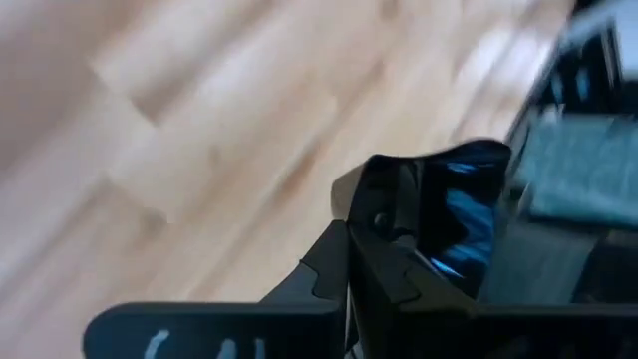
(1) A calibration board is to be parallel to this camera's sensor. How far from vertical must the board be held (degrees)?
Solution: Approx. 55°
